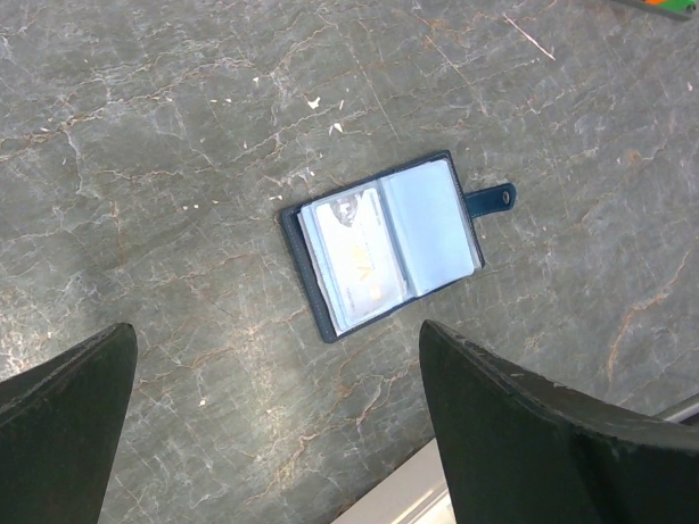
longest side of the whitish credit card: 9.1 cm.
the wallet_width: 10.1 cm.
the wallet at (383, 241)–the whitish credit card at (350, 217) distance: 3.3 cm.
